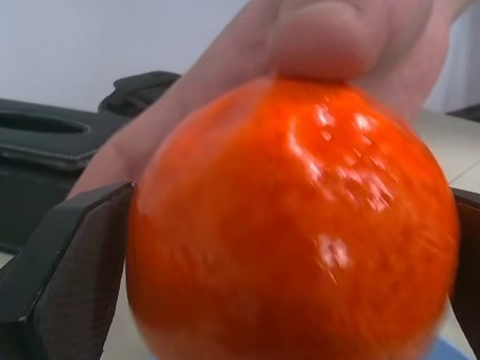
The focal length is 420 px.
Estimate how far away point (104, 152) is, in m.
0.15
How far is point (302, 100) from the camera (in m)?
0.08
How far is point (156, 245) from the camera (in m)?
0.08
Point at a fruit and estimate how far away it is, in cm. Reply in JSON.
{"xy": [295, 246], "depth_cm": 6.7}
